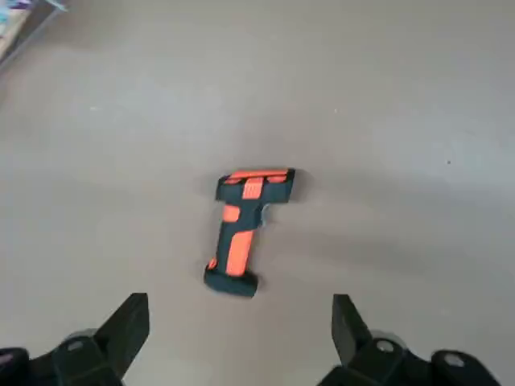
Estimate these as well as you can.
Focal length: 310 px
Query: From the tips of the fingers, how far is it to the orange-and-black scanner seen at 242,242 in cm? A rough figure will do.
Result: It measures 28 cm.
